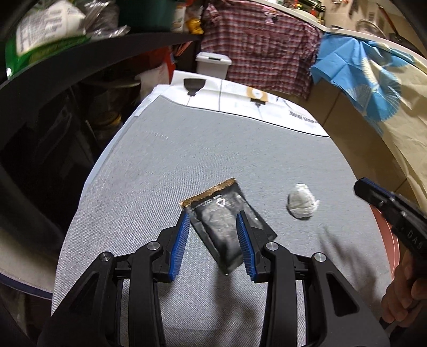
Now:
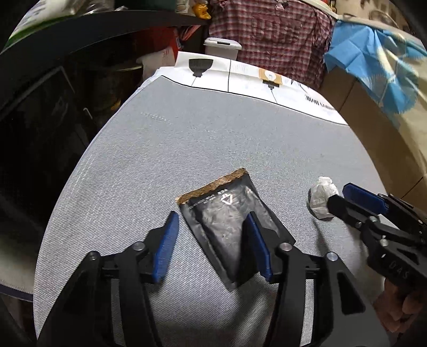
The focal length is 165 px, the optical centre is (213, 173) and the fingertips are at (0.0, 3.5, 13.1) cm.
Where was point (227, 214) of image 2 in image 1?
[221, 214]
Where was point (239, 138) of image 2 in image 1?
[229, 154]
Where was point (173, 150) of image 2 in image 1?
[175, 164]
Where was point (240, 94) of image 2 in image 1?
[230, 113]
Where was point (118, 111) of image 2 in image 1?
[124, 129]
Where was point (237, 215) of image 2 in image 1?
[229, 214]
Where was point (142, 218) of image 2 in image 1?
[154, 219]
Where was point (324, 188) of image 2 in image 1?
[299, 192]
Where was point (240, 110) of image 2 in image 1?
[230, 128]
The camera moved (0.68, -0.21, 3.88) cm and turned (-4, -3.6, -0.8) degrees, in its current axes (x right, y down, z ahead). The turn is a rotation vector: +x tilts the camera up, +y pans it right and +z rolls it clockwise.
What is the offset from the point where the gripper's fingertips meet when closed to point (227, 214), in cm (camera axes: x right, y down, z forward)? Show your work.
Same point in image 1: (221, 214)
Lens distortion: small
Corrected for the turn = (221, 214) rotated by (4, 3.6, 0.8) degrees = (231, 202)
Parallax in y = 202 - 214 = -12 px
Pixels from centre = 202 - 173 = 29 px
Depth = (focal length * move down - pixels from centre * move ahead) / parallax = (165 * (-0.21) - 29 * 3.88) / (-12) = (-34.65 - 112.52) / (-12) = -147.17 / (-12) = 12.3 cm
Right of the camera = (x - centre x) * depth / focal length = (227 - 213) * 12.3 / 165 = 1.0 cm
Down from the camera = (y - centre y) * depth / focal length = (214 - 173) * 12.3 / 165 = 3.1 cm
From the fingertips = (right, down, depth) - fingertips = (1.0, 3.1, 12.3) - (0.0, 3.5, 13.1) = (1.0, -0.4, -0.8) cm
Between the fingers? yes
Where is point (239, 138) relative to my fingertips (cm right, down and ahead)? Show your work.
Same point in image 1: (229, 154)
Lens distortion: small
Corrected for the turn = (229, 154) rotated by (4, 3.6, 0.8) degrees = (240, 142)
Parallax in y = 142 - 138 = 4 px, too small to triangulate
Depth: about 19.3 cm
Right of the camera = (x - centre x) * depth / focal length = (239 - 213) * 19.3 / 165 = 3.0 cm
Down from the camera = (y - centre y) * depth / focal length = (138 - 173) * 19.3 / 165 = -4.1 cm
From the fingertips = (right, down, depth) - fingertips = (3.0, -4.1, 19.3) - (0.0, 3.5, 13.1) = (3.0, -7.6, 6.2) cm
Between the fingers? no
